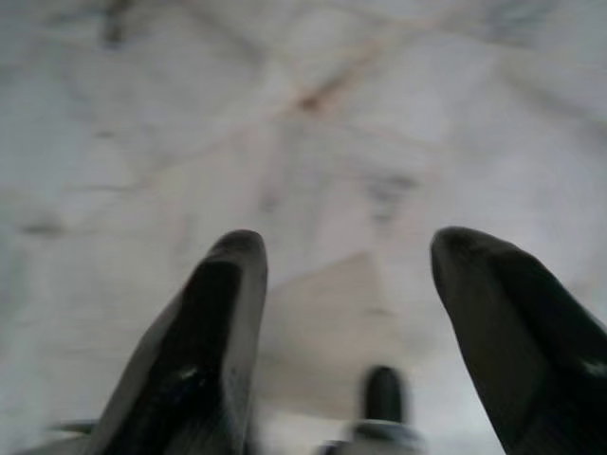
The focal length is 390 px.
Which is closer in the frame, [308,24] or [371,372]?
[371,372]

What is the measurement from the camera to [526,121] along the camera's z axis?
799mm

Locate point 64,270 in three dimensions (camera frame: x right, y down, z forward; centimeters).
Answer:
(-52.1, 10.3, 82.9)

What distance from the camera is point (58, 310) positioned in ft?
2.68

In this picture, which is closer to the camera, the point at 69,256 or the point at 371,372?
the point at 371,372

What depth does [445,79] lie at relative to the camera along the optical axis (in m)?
0.80

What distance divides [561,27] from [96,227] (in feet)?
3.59

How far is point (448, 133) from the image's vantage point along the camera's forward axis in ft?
2.57

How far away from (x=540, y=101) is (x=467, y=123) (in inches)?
6.73

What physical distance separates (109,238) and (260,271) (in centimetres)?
83.8

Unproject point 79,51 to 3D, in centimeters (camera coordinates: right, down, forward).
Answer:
(-55.7, -42.7, 94.6)

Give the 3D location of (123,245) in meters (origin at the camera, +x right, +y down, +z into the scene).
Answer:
(-0.382, 0.048, 0.813)

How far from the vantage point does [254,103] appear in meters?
0.81

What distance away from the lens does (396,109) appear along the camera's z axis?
785 millimetres

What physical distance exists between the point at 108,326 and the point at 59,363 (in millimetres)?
133

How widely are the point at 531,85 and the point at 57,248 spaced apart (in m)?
1.08

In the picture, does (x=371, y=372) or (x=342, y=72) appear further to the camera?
(x=342, y=72)

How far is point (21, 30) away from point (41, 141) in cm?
35.3

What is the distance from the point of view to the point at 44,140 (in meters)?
0.91

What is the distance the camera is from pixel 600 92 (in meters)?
0.80

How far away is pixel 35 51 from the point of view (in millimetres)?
980
